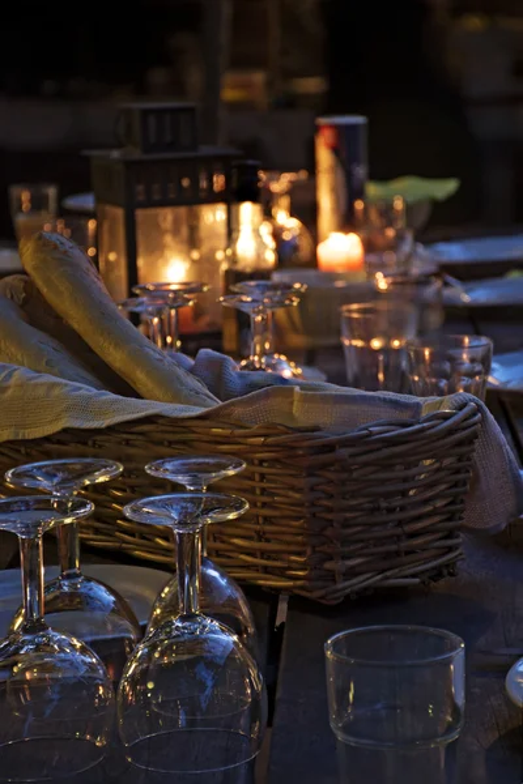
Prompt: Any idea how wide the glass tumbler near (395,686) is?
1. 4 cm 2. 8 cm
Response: 2

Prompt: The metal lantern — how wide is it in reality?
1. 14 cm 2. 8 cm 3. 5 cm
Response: 1

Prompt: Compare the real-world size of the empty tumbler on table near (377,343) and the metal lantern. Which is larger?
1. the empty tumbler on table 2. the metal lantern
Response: 2

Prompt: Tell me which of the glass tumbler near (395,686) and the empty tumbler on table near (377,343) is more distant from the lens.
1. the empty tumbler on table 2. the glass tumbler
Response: 1

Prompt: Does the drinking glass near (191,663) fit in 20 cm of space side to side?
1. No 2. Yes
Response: 2

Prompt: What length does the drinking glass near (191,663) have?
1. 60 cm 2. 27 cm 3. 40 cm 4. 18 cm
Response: 4

